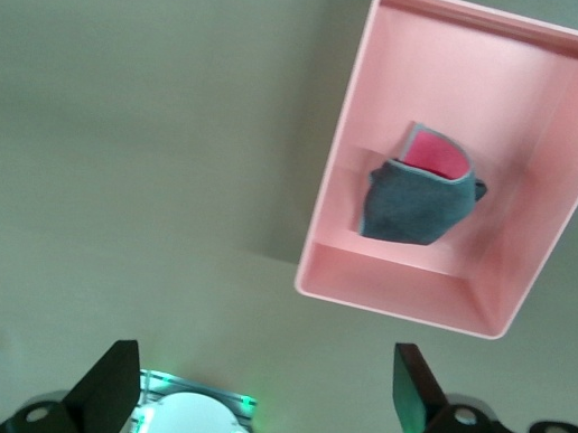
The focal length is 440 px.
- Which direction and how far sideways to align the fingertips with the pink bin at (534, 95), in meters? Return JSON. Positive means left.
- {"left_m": -0.269}
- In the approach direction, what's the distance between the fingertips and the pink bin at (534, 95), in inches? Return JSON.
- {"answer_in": 12.5}
